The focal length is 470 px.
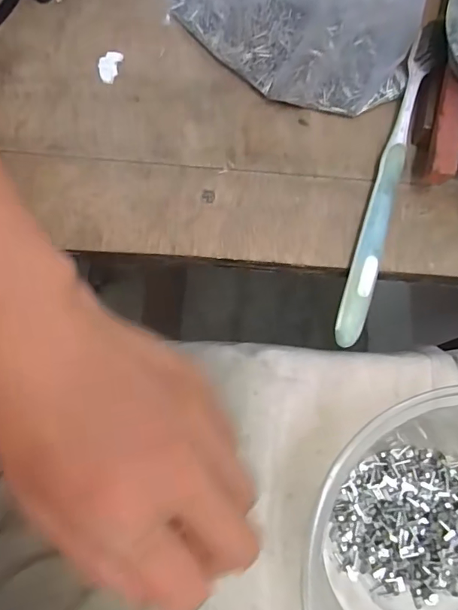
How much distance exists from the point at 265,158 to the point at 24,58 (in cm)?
15.2

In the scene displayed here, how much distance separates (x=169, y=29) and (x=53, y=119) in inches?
3.43

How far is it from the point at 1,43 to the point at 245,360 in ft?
0.758

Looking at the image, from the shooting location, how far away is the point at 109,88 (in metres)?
0.266

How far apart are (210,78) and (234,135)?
0.131ft

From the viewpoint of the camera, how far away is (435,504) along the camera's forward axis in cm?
23.6

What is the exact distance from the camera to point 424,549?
0.758 ft

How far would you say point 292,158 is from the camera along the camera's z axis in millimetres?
256

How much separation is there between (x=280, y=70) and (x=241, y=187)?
0.228 ft

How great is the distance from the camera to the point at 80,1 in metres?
0.283

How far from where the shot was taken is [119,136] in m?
0.258

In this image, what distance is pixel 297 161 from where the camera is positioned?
0.838 ft

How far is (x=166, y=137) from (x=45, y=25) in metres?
0.106

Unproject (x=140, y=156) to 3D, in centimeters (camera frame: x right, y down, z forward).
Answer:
(-4.8, -8.1, 25.5)

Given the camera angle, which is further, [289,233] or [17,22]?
[17,22]

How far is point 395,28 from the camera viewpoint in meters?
0.255

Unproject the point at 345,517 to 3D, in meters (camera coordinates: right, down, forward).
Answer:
(0.059, 0.109, 0.237)

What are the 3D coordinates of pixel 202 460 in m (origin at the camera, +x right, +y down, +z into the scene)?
(-0.009, 0.051, 0.151)

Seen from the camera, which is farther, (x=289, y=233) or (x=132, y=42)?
(x=132, y=42)

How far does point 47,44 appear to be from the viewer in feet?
0.894
